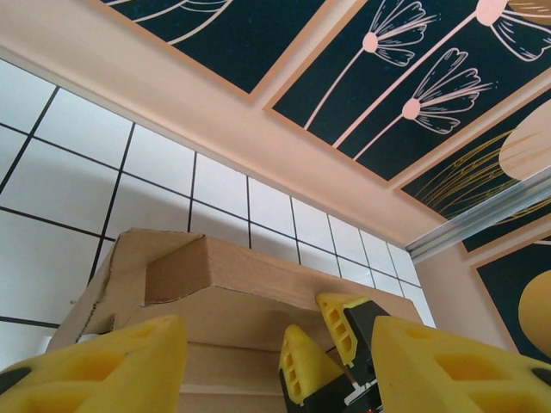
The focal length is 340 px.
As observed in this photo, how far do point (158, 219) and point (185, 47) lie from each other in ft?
0.765

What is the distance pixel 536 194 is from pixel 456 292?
0.276m

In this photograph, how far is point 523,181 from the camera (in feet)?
2.419

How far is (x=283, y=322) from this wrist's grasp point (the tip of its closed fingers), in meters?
0.214

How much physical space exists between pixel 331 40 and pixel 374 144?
0.218m

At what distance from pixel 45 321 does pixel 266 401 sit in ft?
0.732

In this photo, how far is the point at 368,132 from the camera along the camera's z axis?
0.598 meters

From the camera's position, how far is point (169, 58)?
1.519 feet

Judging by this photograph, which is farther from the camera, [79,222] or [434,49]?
[434,49]

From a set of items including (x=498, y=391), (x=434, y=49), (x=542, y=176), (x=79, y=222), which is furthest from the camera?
(x=542, y=176)

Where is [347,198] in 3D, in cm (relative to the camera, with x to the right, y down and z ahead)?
(15.7, -2.2, 73.0)

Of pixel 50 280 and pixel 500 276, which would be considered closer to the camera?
pixel 50 280

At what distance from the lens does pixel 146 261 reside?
23.8 cm

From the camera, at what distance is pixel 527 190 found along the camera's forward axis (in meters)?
0.738

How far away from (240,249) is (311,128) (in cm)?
37.5

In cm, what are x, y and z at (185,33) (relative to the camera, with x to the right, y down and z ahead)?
(-11.5, -22.9, 44.1)

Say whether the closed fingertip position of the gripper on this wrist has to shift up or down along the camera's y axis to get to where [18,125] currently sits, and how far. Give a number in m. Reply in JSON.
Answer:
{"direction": "up", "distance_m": 0.127}

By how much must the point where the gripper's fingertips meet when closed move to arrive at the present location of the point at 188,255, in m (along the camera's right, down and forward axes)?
(-0.060, -0.001, 0.143)

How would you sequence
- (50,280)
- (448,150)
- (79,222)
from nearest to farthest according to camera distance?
1. (50,280)
2. (79,222)
3. (448,150)

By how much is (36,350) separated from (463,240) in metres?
0.862

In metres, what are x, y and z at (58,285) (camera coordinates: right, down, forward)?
(-0.201, 0.072, 0.315)

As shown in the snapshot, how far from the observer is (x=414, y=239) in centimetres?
89.1

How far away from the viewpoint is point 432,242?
868mm

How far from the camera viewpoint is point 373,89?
0.529 m

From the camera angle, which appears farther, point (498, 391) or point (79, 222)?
point (79, 222)

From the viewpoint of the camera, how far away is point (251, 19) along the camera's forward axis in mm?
435

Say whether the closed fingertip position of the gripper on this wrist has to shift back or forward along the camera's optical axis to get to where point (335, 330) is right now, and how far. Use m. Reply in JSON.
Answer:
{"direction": "forward", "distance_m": 0.160}
